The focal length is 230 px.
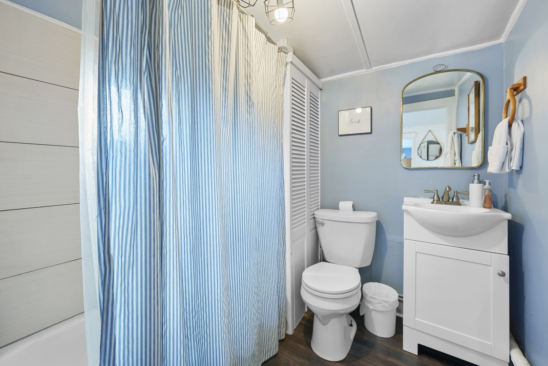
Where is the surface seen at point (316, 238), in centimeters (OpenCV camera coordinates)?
(40, 52, 214)

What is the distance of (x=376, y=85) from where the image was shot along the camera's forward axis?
200cm

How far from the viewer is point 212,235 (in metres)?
1.03

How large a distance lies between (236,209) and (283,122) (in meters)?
0.81

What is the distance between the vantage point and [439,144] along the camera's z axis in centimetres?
177

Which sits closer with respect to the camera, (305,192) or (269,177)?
(269,177)

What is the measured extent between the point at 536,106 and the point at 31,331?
8.49 feet

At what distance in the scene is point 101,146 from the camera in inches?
26.5

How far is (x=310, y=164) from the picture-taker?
209cm

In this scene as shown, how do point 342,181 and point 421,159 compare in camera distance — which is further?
point 342,181

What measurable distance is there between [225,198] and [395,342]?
1622 mm

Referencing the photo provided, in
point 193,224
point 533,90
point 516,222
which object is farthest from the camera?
point 516,222

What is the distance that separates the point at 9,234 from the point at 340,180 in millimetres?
2150

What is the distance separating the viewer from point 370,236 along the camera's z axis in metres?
1.83

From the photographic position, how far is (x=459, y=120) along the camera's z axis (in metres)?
1.71

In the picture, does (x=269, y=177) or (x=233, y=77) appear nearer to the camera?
(x=233, y=77)

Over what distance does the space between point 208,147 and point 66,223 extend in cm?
80

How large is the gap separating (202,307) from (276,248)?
640 mm

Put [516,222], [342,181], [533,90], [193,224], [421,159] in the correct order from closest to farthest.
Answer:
[193,224] → [533,90] → [516,222] → [421,159] → [342,181]

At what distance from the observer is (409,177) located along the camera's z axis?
6.16 ft

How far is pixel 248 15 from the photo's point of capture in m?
1.26

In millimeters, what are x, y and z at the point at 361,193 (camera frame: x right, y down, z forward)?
(806, 95, 2078)

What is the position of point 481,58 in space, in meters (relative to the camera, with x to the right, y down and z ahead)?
(1.52, -0.91, 1.65)
